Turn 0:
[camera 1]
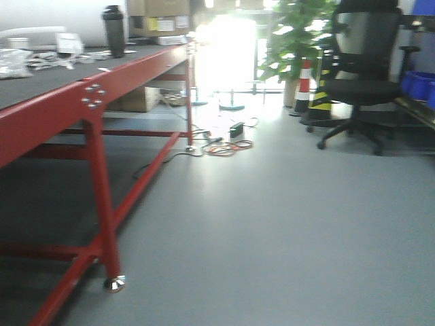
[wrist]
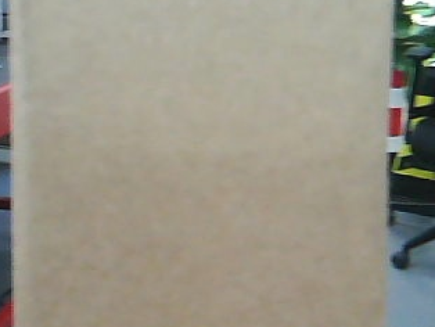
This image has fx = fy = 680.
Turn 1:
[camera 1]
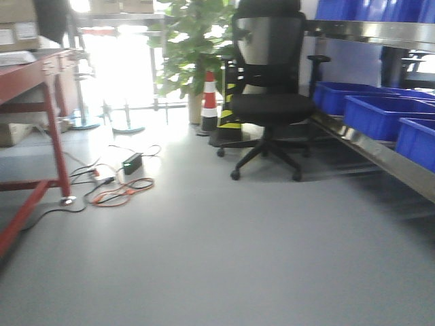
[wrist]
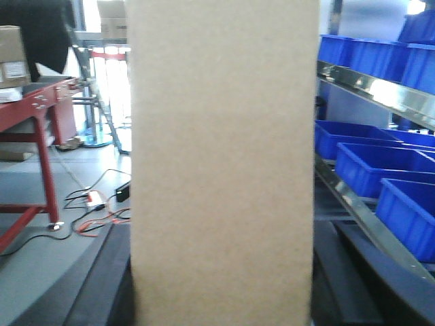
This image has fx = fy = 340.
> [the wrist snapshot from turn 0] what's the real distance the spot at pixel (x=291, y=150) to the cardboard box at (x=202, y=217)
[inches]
0.5 inches
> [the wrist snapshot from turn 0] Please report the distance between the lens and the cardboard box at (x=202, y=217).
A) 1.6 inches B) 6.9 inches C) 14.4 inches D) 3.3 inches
D
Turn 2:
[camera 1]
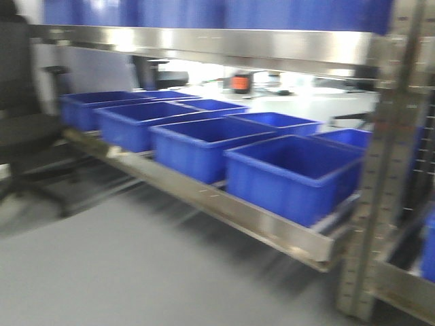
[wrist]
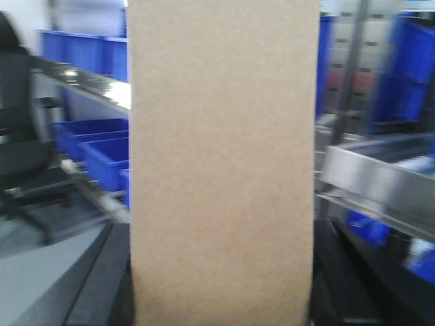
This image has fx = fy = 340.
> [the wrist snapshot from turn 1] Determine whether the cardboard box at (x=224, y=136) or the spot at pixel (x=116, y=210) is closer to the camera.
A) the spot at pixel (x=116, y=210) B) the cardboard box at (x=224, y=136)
B
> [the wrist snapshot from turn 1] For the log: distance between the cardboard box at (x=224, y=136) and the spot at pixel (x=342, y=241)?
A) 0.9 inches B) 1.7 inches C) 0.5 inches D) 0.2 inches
B
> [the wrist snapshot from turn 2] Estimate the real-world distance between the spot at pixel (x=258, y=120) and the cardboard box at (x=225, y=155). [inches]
0.5 inches
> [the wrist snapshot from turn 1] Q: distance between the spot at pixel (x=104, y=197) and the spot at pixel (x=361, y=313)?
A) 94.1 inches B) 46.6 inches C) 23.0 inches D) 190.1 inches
A
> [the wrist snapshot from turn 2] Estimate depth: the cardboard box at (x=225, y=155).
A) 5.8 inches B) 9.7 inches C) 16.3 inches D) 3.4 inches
D
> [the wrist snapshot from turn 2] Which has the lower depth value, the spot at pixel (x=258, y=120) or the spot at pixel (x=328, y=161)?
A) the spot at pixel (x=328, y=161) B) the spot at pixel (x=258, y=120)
B
